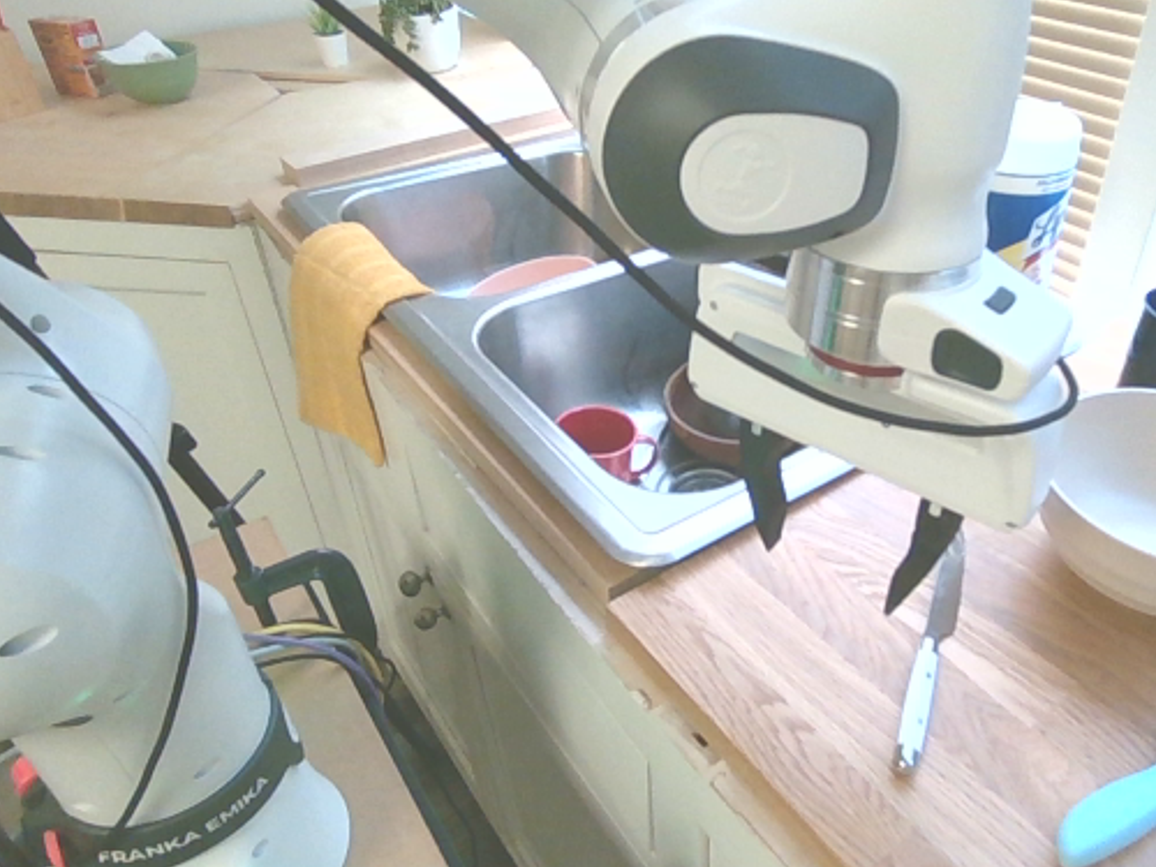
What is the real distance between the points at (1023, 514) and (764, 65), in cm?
23.5
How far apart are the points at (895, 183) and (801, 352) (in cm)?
12.2
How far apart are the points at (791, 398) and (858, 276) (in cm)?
10.4
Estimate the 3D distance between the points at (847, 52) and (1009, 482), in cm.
20.5
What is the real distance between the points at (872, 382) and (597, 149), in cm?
17.9
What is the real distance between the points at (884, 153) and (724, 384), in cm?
19.1
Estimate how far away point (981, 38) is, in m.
0.332
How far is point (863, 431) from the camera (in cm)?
45.8
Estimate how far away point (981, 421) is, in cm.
41.7
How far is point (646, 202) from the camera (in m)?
0.333
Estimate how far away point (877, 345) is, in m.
0.402
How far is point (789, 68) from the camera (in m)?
0.314
